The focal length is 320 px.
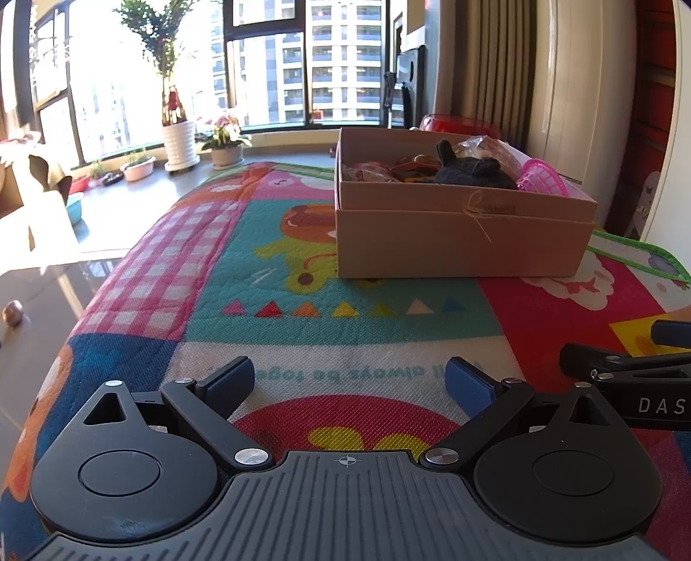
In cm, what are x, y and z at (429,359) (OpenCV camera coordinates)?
(4.4, 4.1, 17.0)

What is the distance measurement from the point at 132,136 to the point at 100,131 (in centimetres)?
47.6

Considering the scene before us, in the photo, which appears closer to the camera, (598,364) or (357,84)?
(598,364)

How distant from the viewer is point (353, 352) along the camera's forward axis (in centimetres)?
17.5

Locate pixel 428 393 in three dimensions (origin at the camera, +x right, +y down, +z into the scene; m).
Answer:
(0.040, 0.054, 0.152)

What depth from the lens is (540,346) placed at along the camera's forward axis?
0.568 feet

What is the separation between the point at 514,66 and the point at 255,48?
93.88 inches

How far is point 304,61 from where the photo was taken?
7.502 feet

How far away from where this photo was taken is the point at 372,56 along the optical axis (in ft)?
7.533

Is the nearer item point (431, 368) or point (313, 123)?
point (431, 368)

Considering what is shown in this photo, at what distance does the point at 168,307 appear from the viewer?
0.196 meters

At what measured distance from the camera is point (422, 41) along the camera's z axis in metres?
1.135

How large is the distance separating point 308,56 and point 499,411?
298.0 centimetres

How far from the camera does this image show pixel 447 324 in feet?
0.631

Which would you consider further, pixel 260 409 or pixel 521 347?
pixel 521 347

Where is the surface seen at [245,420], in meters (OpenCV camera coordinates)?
(-0.048, 0.064, 0.137)

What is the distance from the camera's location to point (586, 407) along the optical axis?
74mm

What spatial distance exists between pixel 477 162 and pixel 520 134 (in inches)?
36.73

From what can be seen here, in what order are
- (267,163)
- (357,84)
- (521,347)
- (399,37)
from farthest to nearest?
(357,84) → (399,37) → (267,163) → (521,347)

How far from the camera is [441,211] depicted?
19.6 centimetres

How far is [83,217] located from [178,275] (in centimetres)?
254.0

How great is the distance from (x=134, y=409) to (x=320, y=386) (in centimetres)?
9.9

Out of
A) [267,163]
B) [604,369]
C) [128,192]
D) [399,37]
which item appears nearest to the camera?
[604,369]
